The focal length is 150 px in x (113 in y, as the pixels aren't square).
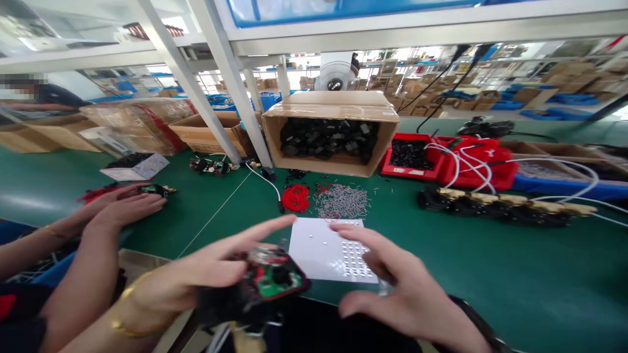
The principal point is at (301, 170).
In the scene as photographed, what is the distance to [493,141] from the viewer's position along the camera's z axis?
0.504 meters

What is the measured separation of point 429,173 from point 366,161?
8.09 inches

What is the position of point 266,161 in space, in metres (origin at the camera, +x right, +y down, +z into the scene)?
(-0.135, -0.045, 0.590)

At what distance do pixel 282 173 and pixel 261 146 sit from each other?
0.518 ft

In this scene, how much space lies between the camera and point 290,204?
458 mm

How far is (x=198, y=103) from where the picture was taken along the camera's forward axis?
0.433m

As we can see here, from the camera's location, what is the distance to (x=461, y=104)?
408.5 centimetres

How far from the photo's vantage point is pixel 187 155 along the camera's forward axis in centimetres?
77.5

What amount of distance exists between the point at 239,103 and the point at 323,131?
1.183 ft

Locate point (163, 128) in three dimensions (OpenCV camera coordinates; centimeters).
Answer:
(-62.3, -25.2, 68.8)

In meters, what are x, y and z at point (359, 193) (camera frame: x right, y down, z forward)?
(0.187, 0.099, 0.494)

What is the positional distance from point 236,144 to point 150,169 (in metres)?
0.393

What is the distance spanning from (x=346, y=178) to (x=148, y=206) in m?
0.631

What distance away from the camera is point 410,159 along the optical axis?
1.801 ft

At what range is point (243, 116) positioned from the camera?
1.387 ft

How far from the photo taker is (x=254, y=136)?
481 millimetres

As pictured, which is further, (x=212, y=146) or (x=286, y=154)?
(x=212, y=146)

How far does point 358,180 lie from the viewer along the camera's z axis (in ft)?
1.793

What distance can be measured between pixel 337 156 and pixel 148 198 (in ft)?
2.195
